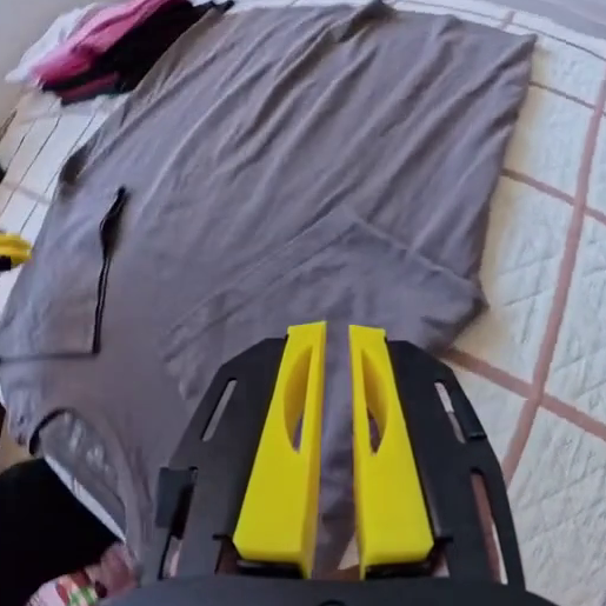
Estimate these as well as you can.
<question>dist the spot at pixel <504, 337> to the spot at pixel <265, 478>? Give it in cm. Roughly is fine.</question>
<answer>22 cm.</answer>
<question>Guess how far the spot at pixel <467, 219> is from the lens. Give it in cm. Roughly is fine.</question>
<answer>25 cm.</answer>
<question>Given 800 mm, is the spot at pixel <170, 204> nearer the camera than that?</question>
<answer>Yes.</answer>
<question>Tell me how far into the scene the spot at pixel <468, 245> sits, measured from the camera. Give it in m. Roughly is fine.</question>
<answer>0.24 m.</answer>
